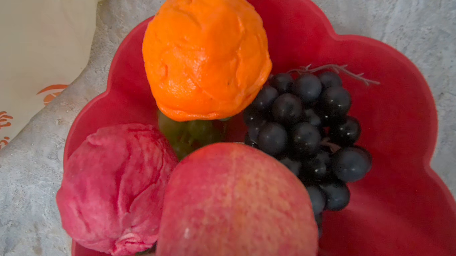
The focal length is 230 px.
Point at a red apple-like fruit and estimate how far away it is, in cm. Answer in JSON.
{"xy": [236, 251], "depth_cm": 6.7}
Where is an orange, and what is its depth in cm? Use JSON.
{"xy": [205, 50], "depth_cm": 10.2}
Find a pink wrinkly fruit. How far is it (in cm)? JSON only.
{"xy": [109, 198], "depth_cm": 10.2}
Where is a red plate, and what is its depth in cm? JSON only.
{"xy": [392, 244], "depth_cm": 14.1}
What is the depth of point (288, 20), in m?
0.153
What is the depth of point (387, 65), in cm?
13.4
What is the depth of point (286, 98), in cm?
13.3
